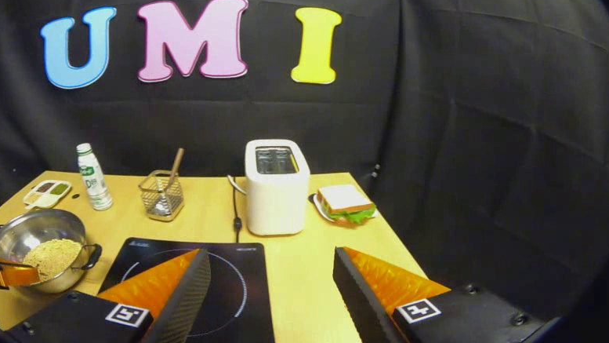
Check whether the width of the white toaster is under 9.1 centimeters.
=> No.
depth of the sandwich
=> Approx. 55.1 centimeters.
